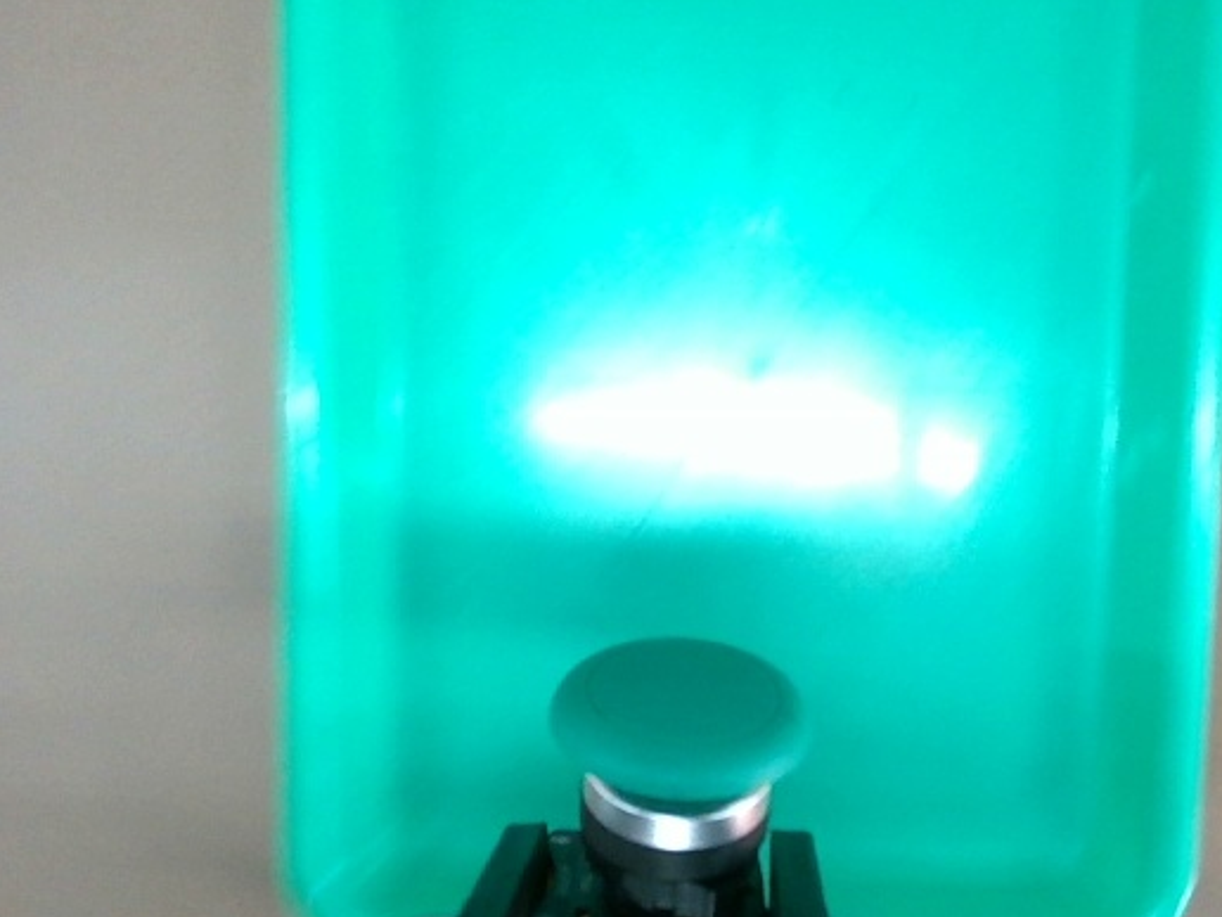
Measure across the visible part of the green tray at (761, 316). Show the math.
Physical span ≈ 25.2 cm
Edge pixels: (287, 475), (1218, 475)
Apparent span = 1218 - 287 = 931 px
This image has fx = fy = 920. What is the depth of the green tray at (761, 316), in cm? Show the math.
Depth = focal length · physical span / apparent span = 920 · 25.2 / 931 = 24.9 cm
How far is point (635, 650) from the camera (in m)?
0.158
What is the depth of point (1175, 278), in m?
0.255
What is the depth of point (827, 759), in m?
0.274
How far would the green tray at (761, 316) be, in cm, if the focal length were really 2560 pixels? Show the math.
Depth = focal length · physical span / apparent span = 2560 · 25.2 / 931 = 69.3 cm
